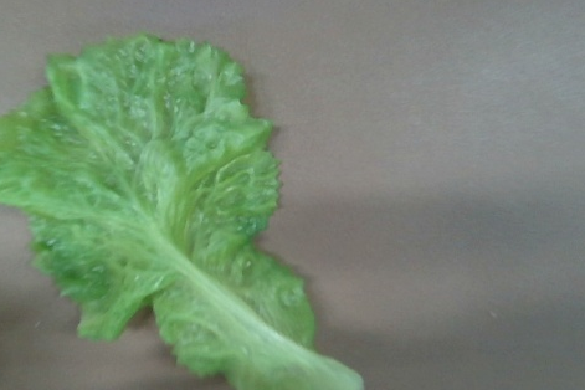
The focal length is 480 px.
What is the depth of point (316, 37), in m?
0.199
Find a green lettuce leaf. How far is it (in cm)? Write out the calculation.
Location: (137, 163)
Endpoints: (85, 50), (200, 374)
Apparent size = √((200 - 85)² + (374 - 50)²) = 344 px
Real size ≈ 14.0 cm
Distance from the camera = focal length · real size / apparent size = 480 · 14.0 / 344 = 19.5 cm
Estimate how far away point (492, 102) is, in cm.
20.1
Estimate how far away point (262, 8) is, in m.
0.198
